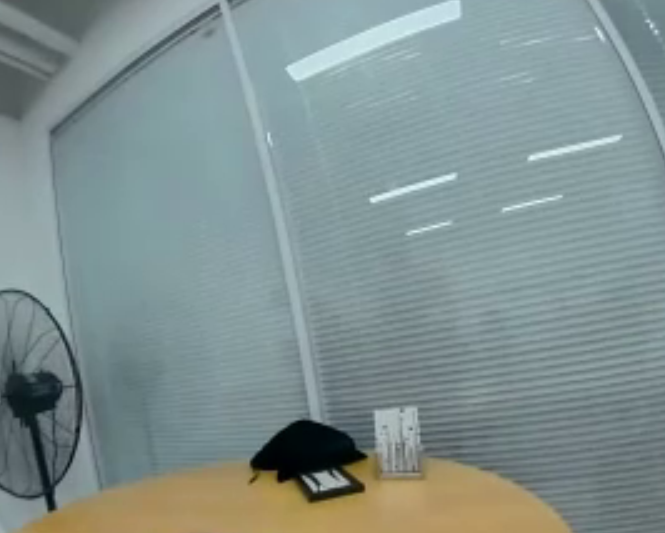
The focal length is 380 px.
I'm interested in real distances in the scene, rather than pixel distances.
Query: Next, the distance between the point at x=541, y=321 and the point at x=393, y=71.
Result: They're about 75.6 cm apart.
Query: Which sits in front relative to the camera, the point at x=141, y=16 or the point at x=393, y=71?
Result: The point at x=393, y=71 is nearer.
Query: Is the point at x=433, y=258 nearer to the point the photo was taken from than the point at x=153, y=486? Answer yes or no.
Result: No
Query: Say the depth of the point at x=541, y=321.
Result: 91.3 cm.
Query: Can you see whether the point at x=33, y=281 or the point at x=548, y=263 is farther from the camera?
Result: The point at x=33, y=281 is further.
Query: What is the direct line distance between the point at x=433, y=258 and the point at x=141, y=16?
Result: Around 153.5 cm.
